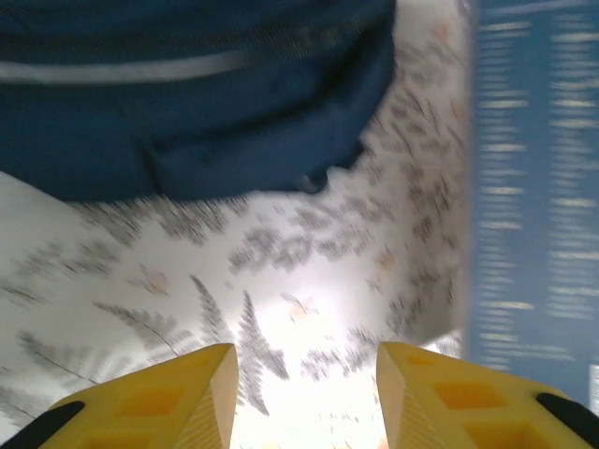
- Give me the range from the camera to the backpack at [188, 94]. Answer in centimeters.
= 14.0
- Give the depth of the blue book at [533, 187] relative to the camera. Answer in centimeters.
= 14.2
- How far does the backpack at [188, 94] sit from the blue book at [533, 187]? Answer in centimeters.
= 14.0
